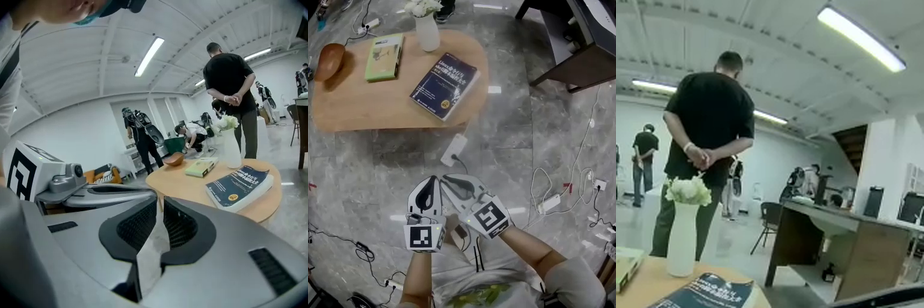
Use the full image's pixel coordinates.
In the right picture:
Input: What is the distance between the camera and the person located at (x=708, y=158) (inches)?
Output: about 40.8 in
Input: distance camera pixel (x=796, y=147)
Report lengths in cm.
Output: about 557.8 cm
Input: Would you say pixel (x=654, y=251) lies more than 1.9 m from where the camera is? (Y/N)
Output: N
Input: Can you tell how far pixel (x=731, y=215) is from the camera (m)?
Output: about 4.329 m
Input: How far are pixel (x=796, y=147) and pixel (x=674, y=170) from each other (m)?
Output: about 4.683 m
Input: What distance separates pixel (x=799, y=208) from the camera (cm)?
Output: about 123.1 cm
